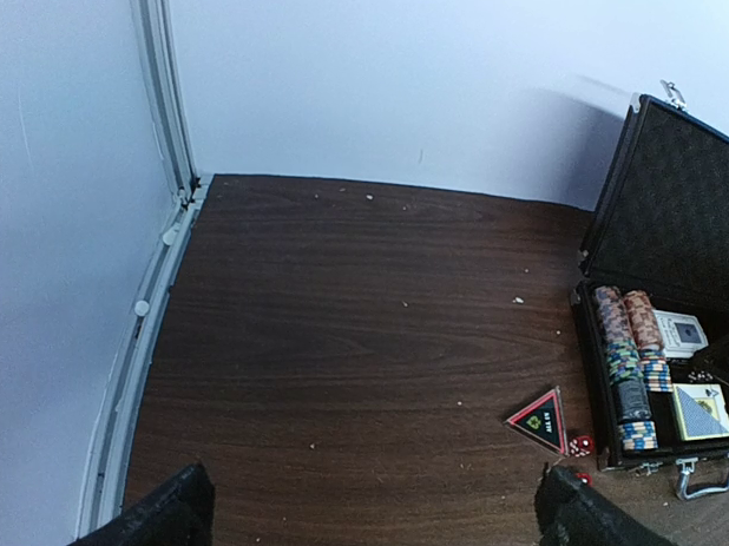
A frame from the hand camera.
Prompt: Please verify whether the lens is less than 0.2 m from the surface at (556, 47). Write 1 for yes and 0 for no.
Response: 0

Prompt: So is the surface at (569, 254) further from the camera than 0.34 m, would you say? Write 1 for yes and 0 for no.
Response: 1

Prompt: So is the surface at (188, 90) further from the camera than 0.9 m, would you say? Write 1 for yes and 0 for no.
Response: 0

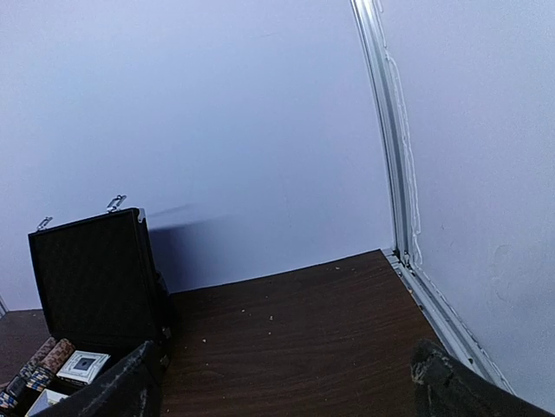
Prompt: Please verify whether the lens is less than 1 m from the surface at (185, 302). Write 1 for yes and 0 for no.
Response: 1

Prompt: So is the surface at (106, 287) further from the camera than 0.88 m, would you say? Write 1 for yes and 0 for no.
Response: 0

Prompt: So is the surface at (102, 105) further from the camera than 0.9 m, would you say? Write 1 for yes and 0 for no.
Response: 0

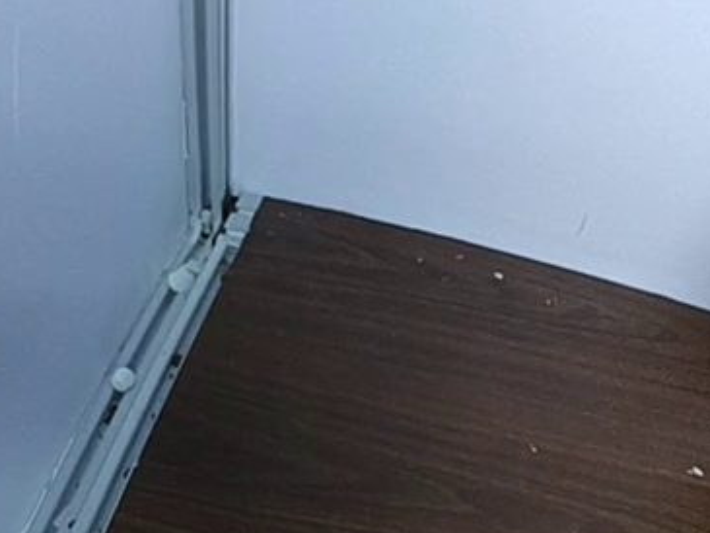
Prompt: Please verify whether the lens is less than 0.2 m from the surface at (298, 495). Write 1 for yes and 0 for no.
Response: 0

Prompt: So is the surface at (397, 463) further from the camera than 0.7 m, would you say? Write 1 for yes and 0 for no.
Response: 0

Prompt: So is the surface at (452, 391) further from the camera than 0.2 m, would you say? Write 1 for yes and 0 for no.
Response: 1

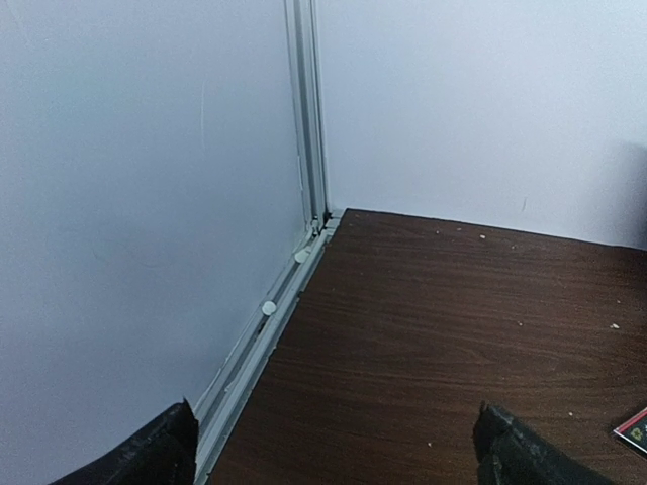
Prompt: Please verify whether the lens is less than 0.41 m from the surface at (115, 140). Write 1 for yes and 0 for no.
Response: 1

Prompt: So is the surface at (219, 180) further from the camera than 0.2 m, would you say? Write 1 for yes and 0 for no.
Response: 1

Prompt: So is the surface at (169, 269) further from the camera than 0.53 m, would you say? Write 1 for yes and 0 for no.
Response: 0

